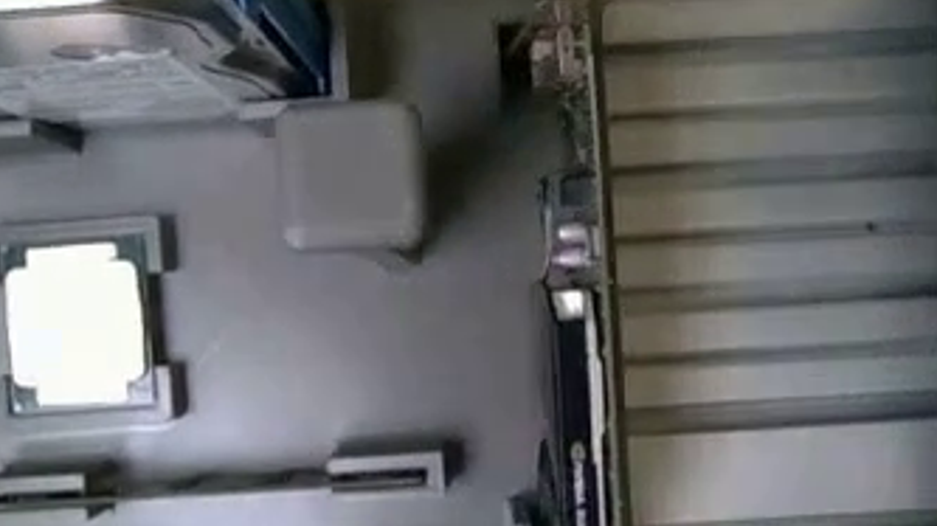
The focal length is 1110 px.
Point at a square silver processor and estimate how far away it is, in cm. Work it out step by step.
Location: (83, 285)
Endpoints: (80, 226), (92, 408)
Apparent span = √((92 − 80)² + (408 − 226)²) = 182 px
Real span ≈ 5.7 cm
Distance = focal length × real span / apparent span = 1110 × 5.7 / 182 = 34.8 cm
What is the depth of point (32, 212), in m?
0.355
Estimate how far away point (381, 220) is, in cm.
21.5
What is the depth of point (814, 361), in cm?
36.3
